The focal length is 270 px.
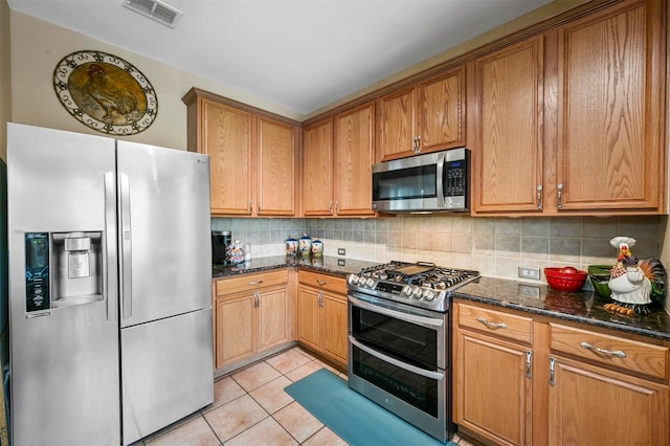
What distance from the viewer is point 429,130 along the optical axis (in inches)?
78.0

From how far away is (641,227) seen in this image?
149cm

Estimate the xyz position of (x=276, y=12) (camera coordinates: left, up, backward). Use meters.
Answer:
(0.36, 1.31, -1.70)

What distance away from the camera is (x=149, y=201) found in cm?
163

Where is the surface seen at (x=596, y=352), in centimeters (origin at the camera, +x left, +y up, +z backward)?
(-112, -56, -117)

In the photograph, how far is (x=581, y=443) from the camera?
1218mm

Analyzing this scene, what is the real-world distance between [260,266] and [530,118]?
2.23m

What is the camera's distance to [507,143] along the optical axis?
166 centimetres

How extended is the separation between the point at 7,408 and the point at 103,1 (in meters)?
2.24

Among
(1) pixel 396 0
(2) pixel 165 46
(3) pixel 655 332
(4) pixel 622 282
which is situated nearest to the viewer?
(3) pixel 655 332

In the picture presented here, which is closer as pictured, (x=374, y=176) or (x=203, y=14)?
(x=203, y=14)

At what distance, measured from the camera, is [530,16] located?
5.70 ft

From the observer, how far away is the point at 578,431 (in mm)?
1225

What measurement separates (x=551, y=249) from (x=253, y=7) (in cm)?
241

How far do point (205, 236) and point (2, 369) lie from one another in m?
1.08

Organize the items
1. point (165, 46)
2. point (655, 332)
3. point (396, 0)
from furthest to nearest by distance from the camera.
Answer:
point (165, 46)
point (396, 0)
point (655, 332)

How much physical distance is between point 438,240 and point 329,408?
1.52m

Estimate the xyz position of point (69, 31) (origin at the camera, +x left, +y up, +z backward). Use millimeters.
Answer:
(1833, 1320, -1883)

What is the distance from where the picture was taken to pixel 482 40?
1957mm

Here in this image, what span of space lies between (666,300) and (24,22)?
3880 millimetres

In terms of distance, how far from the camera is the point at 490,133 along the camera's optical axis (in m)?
1.72

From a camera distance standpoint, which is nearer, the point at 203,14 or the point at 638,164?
the point at 638,164

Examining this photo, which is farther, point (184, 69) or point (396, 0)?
point (184, 69)
